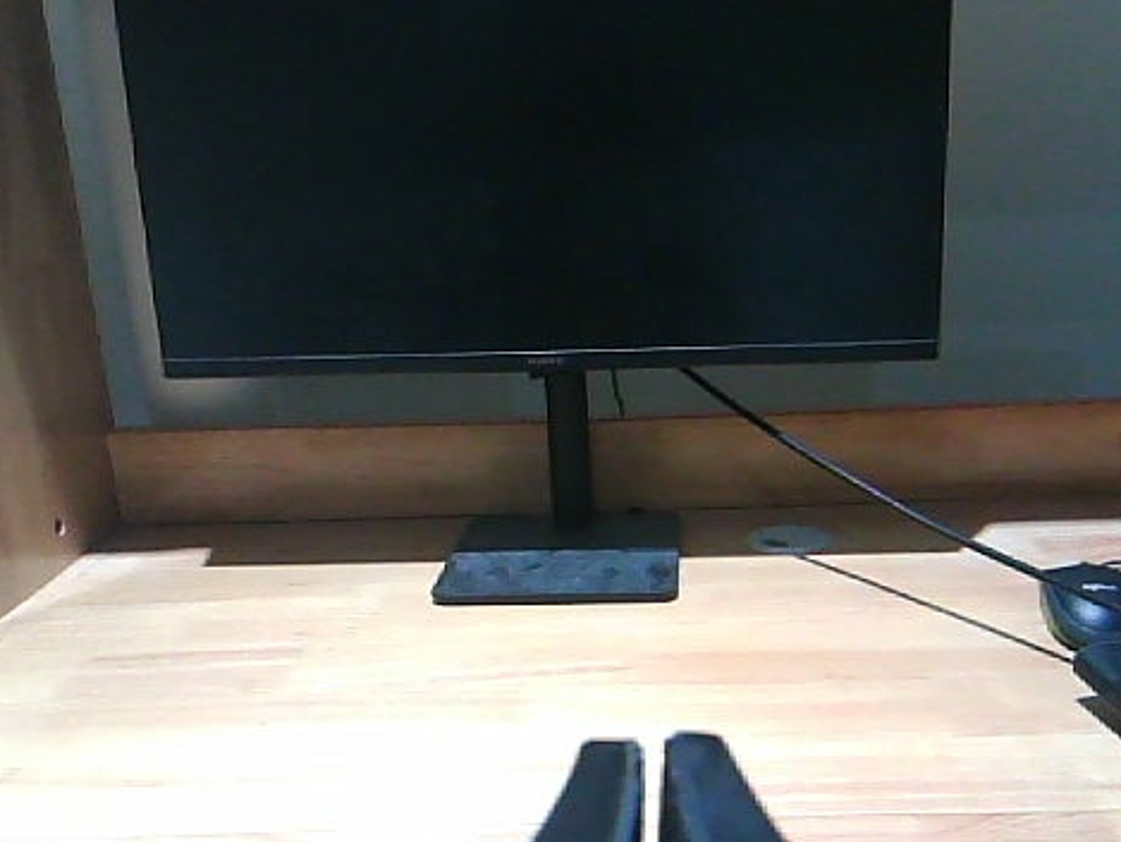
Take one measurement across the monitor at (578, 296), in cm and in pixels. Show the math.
Real span ≈ 53.9 cm
Opposite edges: (154, 296), (940, 296)
Span in the image = 940 − 154 = 786 px
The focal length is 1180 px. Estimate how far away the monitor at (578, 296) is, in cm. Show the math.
Depth = focal length × real span / span in the image = 1180 × 53.9 / 786 = 80.9 cm
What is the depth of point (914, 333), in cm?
83.2
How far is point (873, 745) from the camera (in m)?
0.63
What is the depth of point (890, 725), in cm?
64.6
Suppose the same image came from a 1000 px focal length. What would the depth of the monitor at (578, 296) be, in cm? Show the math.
Depth = focal length × real span / span in the image = 1000 × 53.9 / 786 = 68.6 cm
